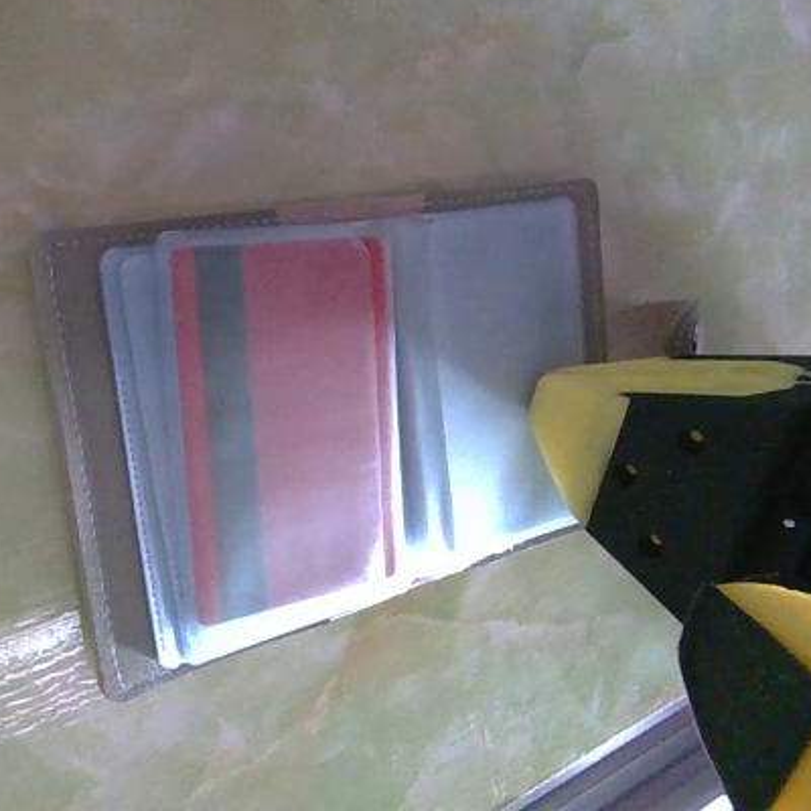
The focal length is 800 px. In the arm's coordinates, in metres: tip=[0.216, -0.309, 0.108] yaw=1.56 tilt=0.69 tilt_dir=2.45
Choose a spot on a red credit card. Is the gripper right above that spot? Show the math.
Red credit card: pixel (284, 319)
Going straight down, the gripper lands at: (113, 460)
Error right in the image: about 0.038 m
Error up in the image: about 0.032 m
Image right, in the arm's axes = (cos(yaw), sin(yaw)) = (cos(1.56), sin(1.56)) = (0.011, 1.000)
Image up, in the arm's axes = (-sin(yaw), cos(yaw)) = (-1.000, 0.011)
Move = error right * image right + error up * image up = 0.038 * (0.011, 1.000) + 0.032 * (-1.000, 0.011) = (-0.032, 0.038) m
Target = tip + move = (0.216, -0.309) + (-0.032, 0.038) = (0.184, -0.271) m
Length of the move = sqrt((-0.032)^2 + 0.038^2) = 0.050 m
Lined up (within 0.02 m)? 0.050 >= 0.02, so no
